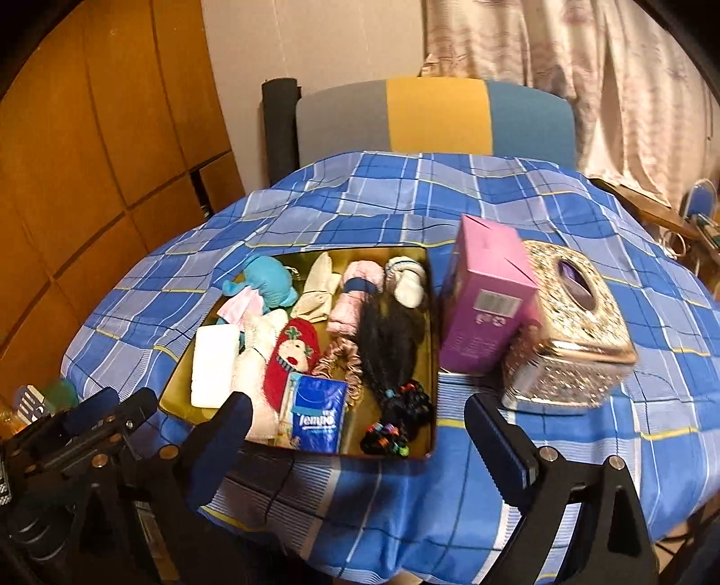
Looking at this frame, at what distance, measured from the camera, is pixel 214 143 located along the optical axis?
108.2cm

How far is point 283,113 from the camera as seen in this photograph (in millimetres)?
952

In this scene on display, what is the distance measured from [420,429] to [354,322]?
13.1 cm

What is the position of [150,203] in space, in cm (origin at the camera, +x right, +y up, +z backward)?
(-81.7, 43.7, -79.3)

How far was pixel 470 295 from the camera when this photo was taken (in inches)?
7.77

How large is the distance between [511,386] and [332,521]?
19.1cm

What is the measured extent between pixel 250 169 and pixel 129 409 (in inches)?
61.82

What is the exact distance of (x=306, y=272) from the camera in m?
0.42

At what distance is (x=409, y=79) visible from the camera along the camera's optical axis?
2.428 feet

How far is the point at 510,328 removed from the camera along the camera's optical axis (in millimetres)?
205

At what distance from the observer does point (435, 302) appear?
28.2 cm

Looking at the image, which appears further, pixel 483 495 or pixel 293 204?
pixel 293 204

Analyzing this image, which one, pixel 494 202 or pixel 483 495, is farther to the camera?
pixel 494 202

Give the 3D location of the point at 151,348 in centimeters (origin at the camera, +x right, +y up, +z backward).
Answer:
(-34.0, -5.7, -36.1)

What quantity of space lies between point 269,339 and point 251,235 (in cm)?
39.4

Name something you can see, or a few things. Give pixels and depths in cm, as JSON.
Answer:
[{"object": "black wig", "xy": [391, 333], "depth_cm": 26.2}, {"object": "glittery gold tissue box", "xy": [572, 333], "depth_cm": 16.6}, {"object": "Tempo tissue pack", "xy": [317, 413], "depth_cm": 21.9}, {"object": "purple box", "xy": [486, 296], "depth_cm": 19.3}, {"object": "teal plush", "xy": [269, 281], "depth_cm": 35.6}, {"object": "white foam block", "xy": [212, 365], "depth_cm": 28.0}]

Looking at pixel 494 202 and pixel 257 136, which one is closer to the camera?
pixel 494 202

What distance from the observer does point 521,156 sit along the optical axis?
774 millimetres
